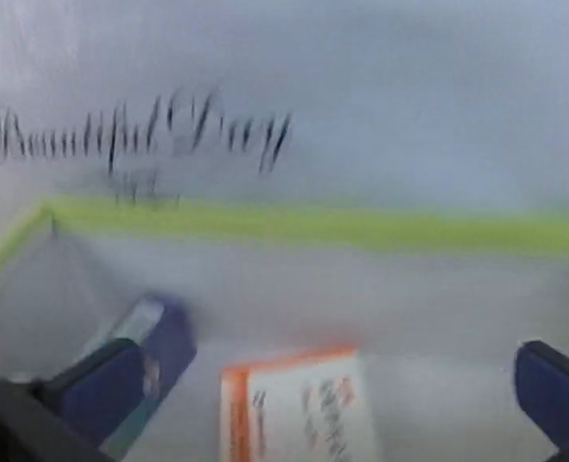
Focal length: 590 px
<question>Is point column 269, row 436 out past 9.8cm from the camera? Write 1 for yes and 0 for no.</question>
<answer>1</answer>
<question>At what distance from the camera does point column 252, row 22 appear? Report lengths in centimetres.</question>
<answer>Roughly 21.2cm.</answer>
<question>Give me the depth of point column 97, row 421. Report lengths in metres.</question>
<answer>0.106m, roughly.</answer>
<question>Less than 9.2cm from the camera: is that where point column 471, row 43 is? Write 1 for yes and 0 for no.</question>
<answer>0</answer>
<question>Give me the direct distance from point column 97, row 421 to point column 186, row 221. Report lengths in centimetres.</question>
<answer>Around 16.7cm, point to point.</answer>
